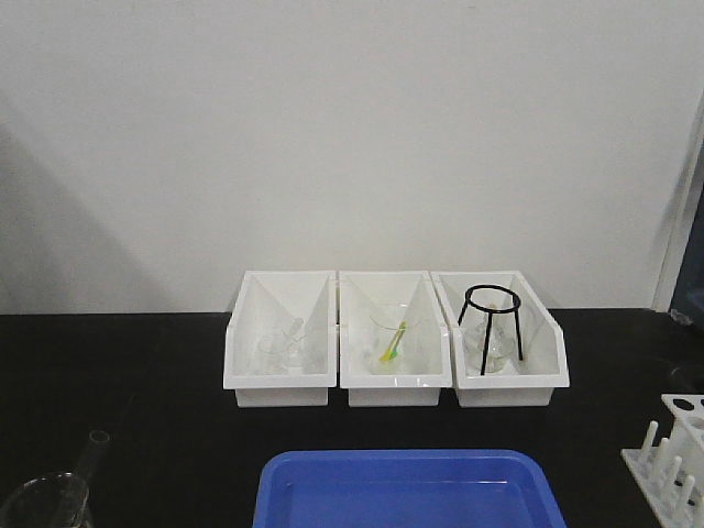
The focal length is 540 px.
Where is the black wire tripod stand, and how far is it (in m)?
(469, 304), 0.925 m
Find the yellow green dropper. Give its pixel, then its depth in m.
(391, 354), 0.856 m
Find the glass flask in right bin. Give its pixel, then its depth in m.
(498, 339), 0.848 m
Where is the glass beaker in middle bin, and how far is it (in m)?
(389, 328), 0.938 m
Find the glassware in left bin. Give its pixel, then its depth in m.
(275, 353), 0.878 m
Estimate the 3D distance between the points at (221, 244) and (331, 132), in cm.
27.8
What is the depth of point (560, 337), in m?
0.767
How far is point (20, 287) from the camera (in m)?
0.985
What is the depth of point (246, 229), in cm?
94.9
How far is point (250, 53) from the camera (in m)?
0.837
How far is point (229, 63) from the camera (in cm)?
84.2
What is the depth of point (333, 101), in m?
0.868
